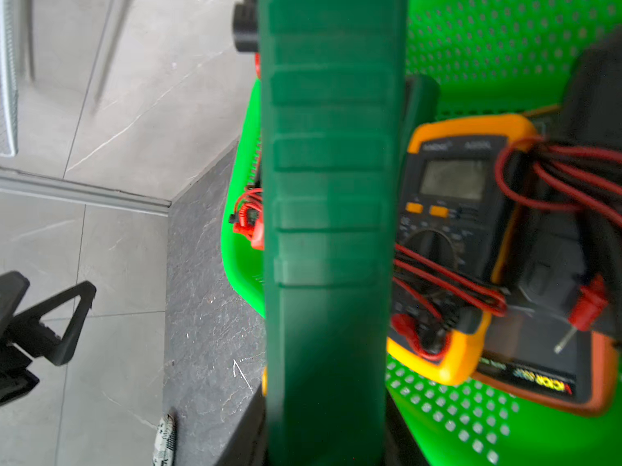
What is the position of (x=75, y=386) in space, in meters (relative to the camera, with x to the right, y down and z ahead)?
(-0.519, 0.317, 0.645)

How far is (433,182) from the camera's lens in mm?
167

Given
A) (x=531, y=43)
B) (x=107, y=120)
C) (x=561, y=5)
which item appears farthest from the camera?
(x=107, y=120)

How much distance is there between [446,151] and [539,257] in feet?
0.240

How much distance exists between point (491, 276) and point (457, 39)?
0.526 ft

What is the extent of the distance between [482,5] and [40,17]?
18.57 inches

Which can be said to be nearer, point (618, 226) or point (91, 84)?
point (618, 226)

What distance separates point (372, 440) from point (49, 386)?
2.745 ft

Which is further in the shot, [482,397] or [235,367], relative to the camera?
[235,367]

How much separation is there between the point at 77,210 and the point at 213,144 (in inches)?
15.88

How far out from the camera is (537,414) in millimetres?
159

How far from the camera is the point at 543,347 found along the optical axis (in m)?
0.149

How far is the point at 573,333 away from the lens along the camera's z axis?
14.0 centimetres

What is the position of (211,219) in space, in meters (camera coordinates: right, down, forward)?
(-0.207, -0.026, 0.589)

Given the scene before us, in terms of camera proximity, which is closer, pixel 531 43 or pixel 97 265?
pixel 531 43

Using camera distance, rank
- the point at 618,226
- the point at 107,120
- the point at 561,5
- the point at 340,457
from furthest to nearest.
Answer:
the point at 107,120, the point at 561,5, the point at 618,226, the point at 340,457

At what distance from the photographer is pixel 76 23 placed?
1.143 feet

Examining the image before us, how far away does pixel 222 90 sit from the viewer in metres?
0.457

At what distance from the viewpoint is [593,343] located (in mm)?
134

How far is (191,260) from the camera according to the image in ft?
2.098

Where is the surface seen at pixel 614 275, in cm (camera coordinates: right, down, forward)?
(11.9, 1.5, 10.1)

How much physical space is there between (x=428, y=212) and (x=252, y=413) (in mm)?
137

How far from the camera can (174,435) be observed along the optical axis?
0.599m
